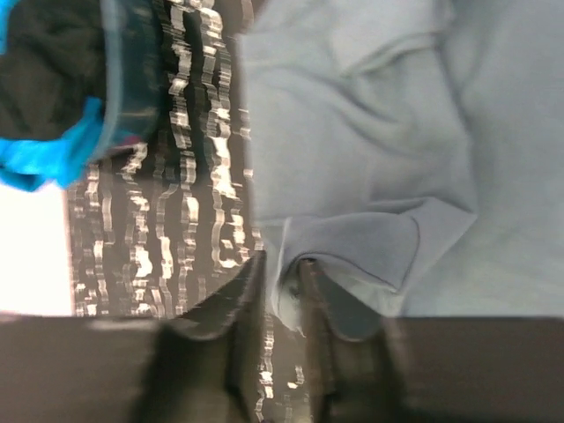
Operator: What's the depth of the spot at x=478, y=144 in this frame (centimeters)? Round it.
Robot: 21 centimeters.
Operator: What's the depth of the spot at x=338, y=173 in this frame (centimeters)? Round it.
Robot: 27 centimeters.
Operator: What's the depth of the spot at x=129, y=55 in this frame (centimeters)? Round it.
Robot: 34 centimeters.
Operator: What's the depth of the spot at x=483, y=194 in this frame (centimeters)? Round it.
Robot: 21 centimeters.
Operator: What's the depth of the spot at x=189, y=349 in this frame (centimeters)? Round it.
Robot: 5 centimeters.
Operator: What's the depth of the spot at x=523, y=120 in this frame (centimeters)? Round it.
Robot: 20 centimeters.
